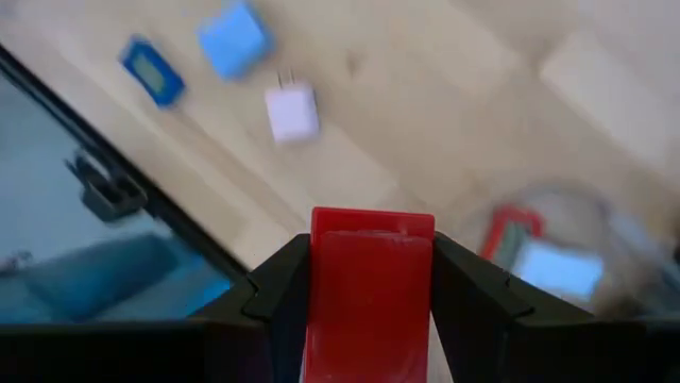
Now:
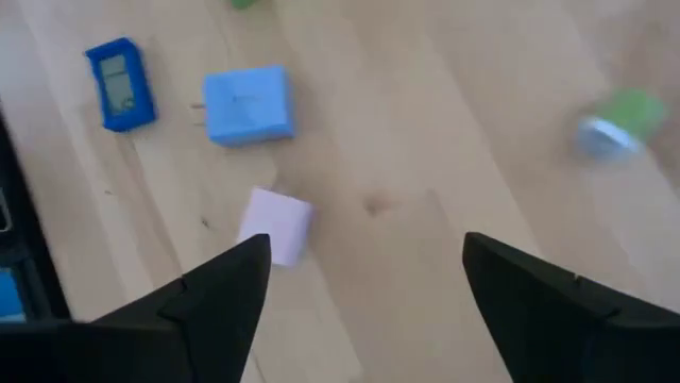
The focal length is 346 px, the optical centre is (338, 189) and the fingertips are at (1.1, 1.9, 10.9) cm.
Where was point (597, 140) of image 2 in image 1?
out of view
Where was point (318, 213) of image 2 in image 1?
[316, 90]
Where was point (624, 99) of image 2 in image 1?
out of view
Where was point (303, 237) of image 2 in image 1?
[314, 114]
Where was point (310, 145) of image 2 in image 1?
[292, 48]
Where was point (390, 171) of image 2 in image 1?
[352, 32]
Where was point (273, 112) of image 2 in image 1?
[251, 36]
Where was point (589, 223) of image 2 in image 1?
out of view
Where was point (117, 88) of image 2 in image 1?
[151, 78]
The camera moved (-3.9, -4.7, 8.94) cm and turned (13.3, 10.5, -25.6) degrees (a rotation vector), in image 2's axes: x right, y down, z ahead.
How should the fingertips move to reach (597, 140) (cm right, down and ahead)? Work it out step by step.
Match in image 1: out of view, so can't triangulate
Depth by eye ≈ 21.7 cm
Right of the camera ≈ 16.5 cm
Down from the camera ≈ -3.0 cm
From the fingertips = (right, down, depth) - fingertips = (16.5, -3.0, 21.7) - (1.1, 1.9, 10.9) = (15.4, -4.9, 10.8) cm
Between the fingers? no
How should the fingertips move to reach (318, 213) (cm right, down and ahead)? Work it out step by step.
Match in image 1: (316, 90)
Lens distortion: small
Corrected for the turn = (316, 90) rotated by (-13.3, -10.5, 25.6) degrees = (282, 156)
Shift in y = 156 - 213 = -57 px
Pixels from centre = 156 - 189 = -33 px
Depth = (focal length × move down - pixels from centre × move ahead) / shift = (346 × (-4.7) - (-33) × 8.94) / (-57) = (-1626.2 - (-295.02)) / (-57) = -1331.18 / (-57) = 23.4 cm
Right of the camera = (x - centre x) × depth / focal length = (318 - 338) × 23.4 / 346 = -1.4 cm
Down from the camera = (y - centre y) × depth / focal length = (213 - 189) × 23.4 / 346 = 1.6 cm
From the fingertips = (right, down, depth) - fingertips = (-1.4, 1.6, 23.4) - (1.1, 1.9, 10.9) = (-2.5, -0.3, 12.5) cm
Between the fingers? no
